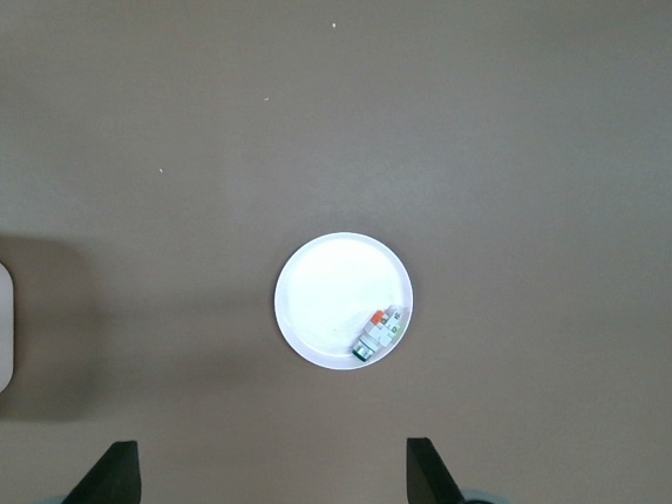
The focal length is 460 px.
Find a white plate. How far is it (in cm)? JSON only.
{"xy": [330, 287], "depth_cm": 61.6}
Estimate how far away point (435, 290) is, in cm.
62.2
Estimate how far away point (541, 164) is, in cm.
60.9
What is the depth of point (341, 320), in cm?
62.1
